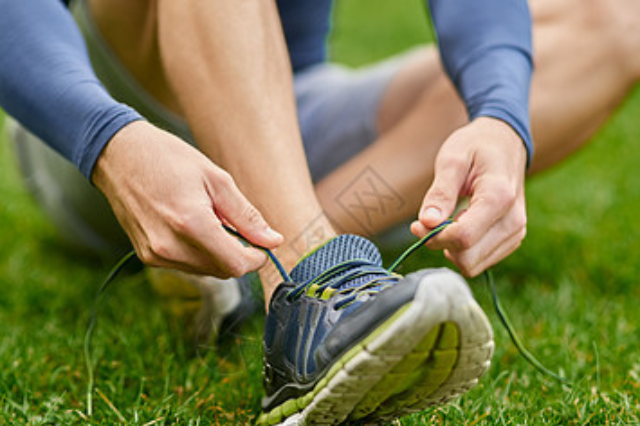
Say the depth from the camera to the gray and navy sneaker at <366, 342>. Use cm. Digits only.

89.8

